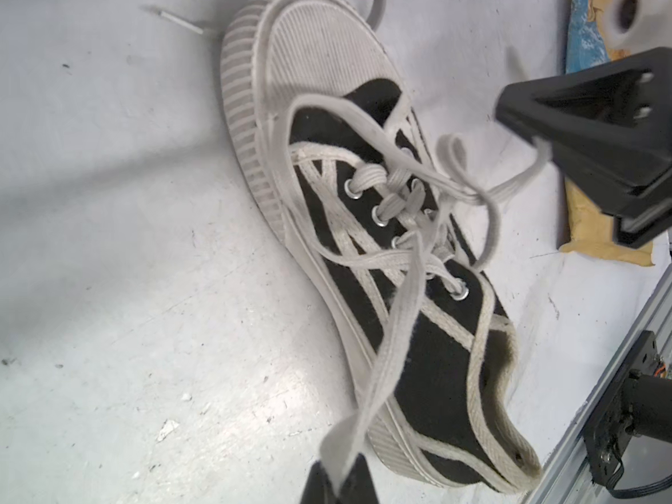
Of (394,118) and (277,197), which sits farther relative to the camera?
(394,118)

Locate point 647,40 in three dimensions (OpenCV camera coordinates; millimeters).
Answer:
(163, -104, 212)

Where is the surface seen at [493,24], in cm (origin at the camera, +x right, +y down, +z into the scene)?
(11.7, -16.0, 29.8)

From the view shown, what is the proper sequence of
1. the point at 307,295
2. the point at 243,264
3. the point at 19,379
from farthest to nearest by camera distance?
the point at 307,295 → the point at 243,264 → the point at 19,379

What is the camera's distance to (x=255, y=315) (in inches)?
7.09

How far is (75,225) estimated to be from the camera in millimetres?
136

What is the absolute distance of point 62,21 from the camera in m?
0.133

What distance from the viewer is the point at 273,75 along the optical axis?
146 mm

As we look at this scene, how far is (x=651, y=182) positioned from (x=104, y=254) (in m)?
0.238

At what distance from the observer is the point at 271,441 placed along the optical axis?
0.185 meters

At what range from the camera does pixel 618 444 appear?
1.330ft

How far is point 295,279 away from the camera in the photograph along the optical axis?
0.636ft

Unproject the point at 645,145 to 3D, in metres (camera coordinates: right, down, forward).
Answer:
(0.136, -0.044, 0.178)

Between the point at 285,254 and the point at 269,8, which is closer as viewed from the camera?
the point at 269,8

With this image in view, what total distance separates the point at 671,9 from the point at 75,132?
0.909ft

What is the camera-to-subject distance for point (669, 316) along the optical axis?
21.29 inches

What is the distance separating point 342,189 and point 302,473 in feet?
0.453

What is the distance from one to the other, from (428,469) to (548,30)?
353 millimetres

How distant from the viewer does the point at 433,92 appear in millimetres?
257

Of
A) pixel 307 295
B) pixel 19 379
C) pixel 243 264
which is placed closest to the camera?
pixel 19 379

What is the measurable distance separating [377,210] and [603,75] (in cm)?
13.7

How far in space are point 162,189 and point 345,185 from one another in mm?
74
